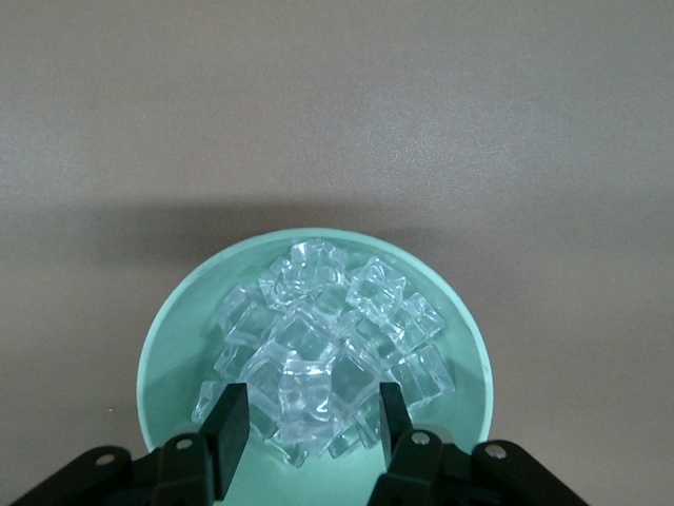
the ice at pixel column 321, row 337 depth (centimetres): 17.4
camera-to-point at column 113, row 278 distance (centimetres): 20.2
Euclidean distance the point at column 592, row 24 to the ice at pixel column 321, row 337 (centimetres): 18.3
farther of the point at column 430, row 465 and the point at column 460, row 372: point at column 460, row 372
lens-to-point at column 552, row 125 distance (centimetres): 18.7
